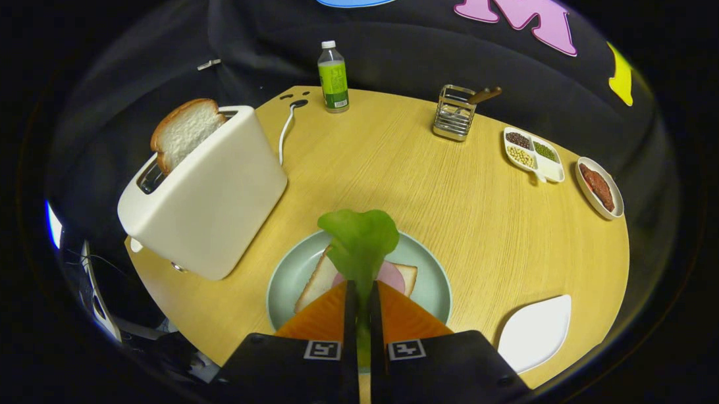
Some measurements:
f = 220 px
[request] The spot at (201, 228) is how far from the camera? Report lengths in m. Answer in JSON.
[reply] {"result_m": 0.183}
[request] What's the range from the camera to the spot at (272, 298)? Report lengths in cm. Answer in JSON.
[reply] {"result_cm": 19.7}
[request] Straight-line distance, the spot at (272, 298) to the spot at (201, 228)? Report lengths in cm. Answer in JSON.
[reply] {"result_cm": 11.5}
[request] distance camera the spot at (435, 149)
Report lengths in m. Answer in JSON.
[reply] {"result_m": 0.392}
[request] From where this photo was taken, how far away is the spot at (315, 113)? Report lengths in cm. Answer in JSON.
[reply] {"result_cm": 52.2}
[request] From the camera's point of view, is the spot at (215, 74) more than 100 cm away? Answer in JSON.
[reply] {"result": false}
